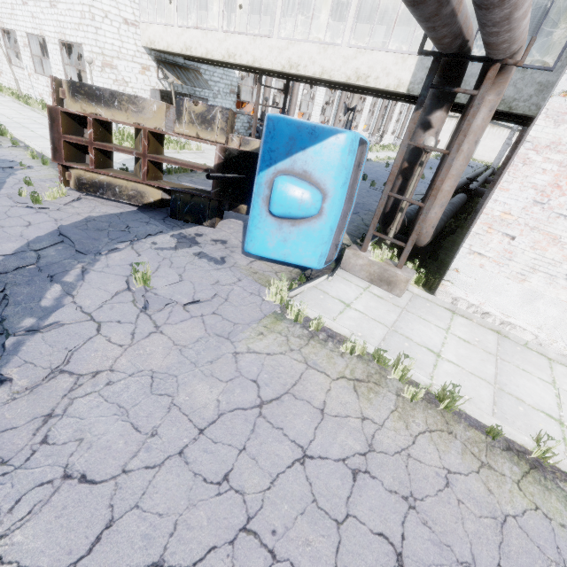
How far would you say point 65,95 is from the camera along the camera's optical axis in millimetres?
7547

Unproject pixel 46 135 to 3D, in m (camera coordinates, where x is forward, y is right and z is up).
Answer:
(13.43, -11.23, 7.03)

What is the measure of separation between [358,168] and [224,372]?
523cm

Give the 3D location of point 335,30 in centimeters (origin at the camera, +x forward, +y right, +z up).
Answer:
(2806, 513, 2504)

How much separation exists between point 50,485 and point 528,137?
28.7 ft

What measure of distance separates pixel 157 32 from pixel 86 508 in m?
20.3

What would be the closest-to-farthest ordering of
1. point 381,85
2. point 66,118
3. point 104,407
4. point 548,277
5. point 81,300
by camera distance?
point 104,407, point 81,300, point 548,277, point 66,118, point 381,85

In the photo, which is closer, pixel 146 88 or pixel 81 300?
pixel 81 300

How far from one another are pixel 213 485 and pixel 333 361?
258 centimetres

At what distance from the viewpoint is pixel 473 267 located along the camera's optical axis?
260 inches

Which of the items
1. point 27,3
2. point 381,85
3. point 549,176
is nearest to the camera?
point 549,176

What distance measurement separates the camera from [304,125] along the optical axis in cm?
520

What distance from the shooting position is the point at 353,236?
33.1 feet

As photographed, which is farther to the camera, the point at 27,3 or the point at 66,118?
the point at 27,3

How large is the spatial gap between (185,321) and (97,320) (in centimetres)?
137

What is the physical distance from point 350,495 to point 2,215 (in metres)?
9.14

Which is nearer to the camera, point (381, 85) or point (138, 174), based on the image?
point (138, 174)

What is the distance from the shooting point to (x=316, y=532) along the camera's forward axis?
9.42 ft

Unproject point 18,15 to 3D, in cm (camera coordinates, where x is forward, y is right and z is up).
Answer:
(1775, -1661, 1678)

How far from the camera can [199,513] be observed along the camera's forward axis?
2.81 meters

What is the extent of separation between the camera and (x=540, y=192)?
551cm

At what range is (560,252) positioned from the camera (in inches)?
222

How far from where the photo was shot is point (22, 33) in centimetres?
1819
